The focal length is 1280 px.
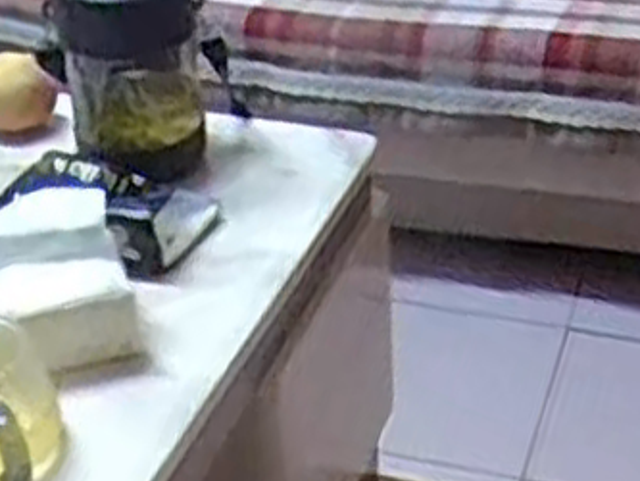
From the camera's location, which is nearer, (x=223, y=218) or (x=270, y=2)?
(x=223, y=218)

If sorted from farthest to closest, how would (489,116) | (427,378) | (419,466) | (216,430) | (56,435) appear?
(427,378), (489,116), (419,466), (216,430), (56,435)

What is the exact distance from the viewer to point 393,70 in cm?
159.6

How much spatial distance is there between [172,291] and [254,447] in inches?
6.43

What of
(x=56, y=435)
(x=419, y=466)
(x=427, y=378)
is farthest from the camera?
(x=427, y=378)

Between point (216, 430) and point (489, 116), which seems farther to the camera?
point (489, 116)

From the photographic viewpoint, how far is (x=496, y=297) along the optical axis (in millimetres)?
1751

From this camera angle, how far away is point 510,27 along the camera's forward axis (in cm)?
157.8

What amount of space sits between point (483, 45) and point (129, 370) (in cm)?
76.9

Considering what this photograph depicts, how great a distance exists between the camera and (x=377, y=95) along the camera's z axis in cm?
161.6

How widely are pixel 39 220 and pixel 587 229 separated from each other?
3.160 ft

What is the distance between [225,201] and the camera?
109.0 cm

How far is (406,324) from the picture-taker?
1.754 metres

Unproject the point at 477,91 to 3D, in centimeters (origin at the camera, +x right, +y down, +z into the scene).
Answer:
(19.5, -18.5, 157.8)

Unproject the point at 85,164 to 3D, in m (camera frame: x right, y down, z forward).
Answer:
(-0.181, -0.059, 1.012)

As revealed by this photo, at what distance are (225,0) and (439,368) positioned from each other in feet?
1.871

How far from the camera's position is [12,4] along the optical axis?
169.0 centimetres

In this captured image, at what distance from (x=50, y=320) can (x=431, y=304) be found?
933 mm

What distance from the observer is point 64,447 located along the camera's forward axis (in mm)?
825

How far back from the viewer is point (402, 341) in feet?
5.799

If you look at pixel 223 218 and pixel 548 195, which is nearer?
pixel 223 218

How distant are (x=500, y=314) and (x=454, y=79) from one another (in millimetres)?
354

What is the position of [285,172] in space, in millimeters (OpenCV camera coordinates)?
(-30, -61, 1143)
